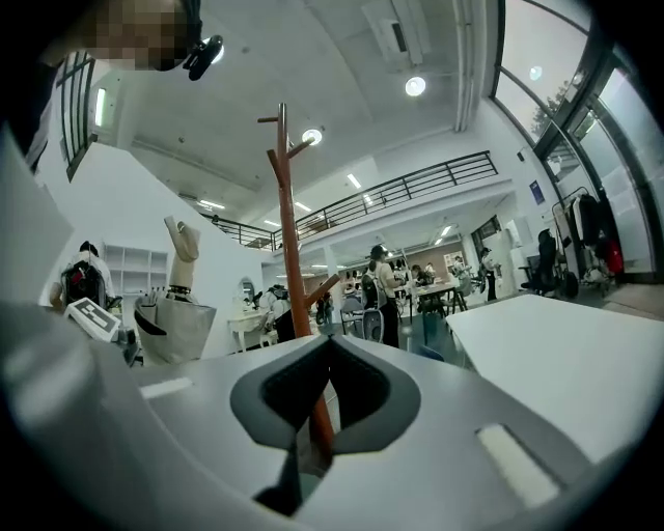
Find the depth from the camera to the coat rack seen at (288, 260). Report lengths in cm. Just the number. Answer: 33.1
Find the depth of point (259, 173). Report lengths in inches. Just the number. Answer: 181.5
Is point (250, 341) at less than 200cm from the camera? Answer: no
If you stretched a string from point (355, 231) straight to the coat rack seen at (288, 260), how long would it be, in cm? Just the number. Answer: 399.2
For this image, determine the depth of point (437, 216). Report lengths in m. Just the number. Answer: 3.458
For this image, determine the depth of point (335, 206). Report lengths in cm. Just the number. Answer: 485.3
